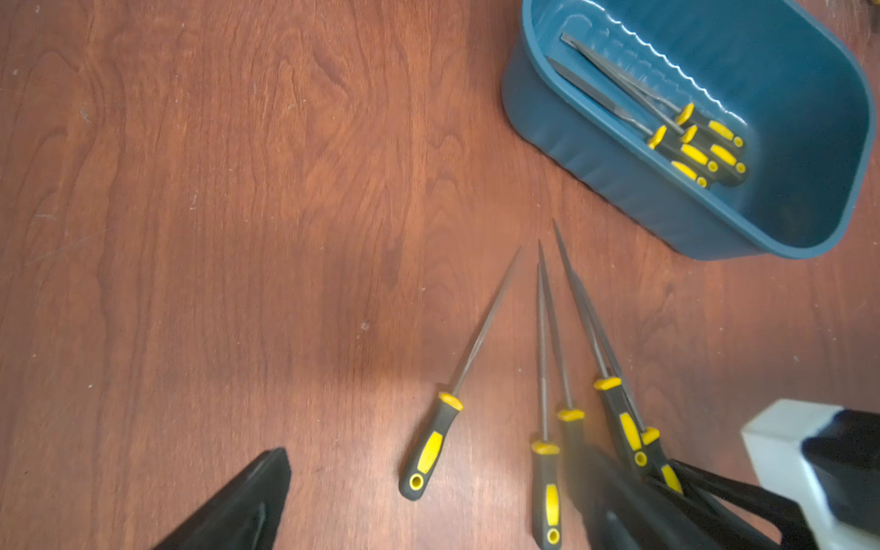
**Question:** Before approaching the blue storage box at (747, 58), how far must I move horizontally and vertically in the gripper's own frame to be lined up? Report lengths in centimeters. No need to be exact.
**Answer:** 25 cm right, 12 cm up.

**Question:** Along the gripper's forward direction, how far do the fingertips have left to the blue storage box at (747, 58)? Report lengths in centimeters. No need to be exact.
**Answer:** 23 cm.

